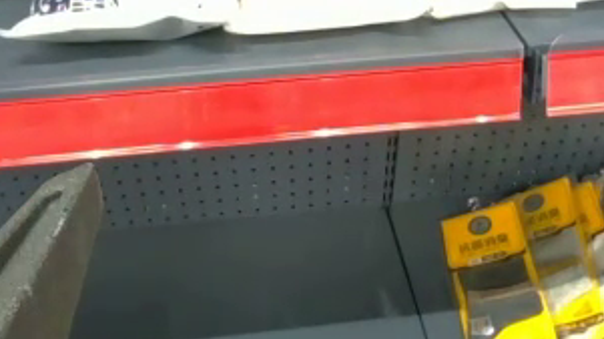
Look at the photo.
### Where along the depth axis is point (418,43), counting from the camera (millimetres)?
~427 millimetres

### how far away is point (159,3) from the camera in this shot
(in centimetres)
~41.3 centimetres

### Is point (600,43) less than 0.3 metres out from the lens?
no

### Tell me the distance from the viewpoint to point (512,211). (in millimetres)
~833 millimetres

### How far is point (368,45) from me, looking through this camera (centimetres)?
~42.7 centimetres

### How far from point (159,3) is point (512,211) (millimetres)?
~571 millimetres

